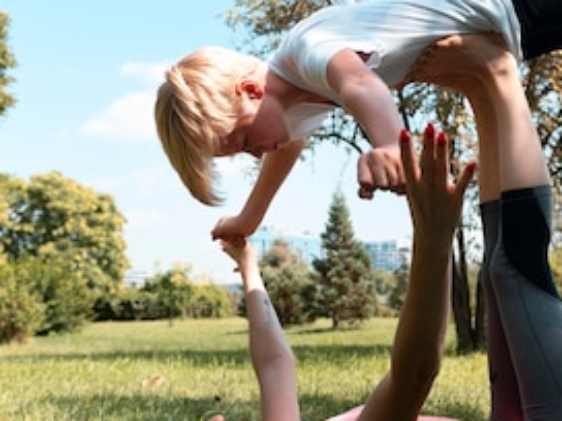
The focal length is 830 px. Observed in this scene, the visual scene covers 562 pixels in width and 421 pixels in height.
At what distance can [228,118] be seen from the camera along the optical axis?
9.25ft

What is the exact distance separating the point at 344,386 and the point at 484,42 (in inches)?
171

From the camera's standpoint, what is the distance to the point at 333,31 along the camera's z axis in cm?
259

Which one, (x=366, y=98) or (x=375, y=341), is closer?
(x=366, y=98)

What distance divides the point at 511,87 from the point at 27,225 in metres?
39.3

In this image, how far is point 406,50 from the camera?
102 inches

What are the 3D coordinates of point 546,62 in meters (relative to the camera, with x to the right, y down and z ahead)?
(3.37, -1.88, 10.20)

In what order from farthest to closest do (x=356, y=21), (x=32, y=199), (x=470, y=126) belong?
(x=32, y=199), (x=470, y=126), (x=356, y=21)

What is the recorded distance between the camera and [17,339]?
14.2m

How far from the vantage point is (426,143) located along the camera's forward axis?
1389 mm

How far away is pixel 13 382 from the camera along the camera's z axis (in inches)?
264

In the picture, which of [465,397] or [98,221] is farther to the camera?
[98,221]

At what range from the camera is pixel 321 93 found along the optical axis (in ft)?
8.95

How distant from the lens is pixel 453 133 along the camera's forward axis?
10.3 m

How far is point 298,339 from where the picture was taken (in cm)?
1588

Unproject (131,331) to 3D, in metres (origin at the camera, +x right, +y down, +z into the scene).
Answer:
(-3.67, 3.02, 21.38)

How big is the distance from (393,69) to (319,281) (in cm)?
1937

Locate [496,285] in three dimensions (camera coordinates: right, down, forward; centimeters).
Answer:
(61, 21, 229)

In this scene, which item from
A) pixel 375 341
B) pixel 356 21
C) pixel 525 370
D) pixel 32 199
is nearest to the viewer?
pixel 525 370

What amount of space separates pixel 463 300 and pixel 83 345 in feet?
20.1

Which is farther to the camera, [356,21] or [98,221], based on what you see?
[98,221]

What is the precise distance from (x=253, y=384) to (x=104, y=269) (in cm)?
3713

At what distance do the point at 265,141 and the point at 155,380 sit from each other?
443 cm
